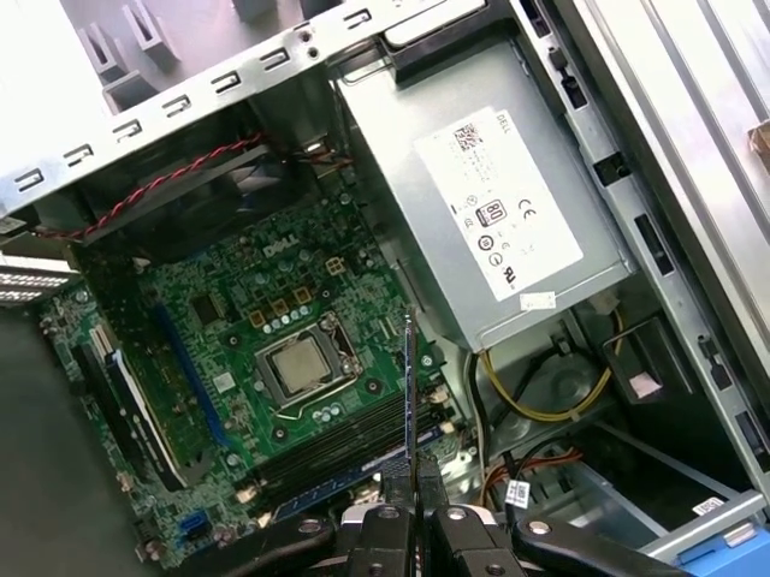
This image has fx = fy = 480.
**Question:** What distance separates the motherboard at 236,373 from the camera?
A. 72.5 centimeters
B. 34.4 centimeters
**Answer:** B

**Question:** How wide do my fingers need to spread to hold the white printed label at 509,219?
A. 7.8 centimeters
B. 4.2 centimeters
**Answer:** B

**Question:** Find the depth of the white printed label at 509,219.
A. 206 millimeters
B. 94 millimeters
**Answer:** A

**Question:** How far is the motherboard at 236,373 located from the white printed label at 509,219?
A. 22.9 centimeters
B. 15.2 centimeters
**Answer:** A

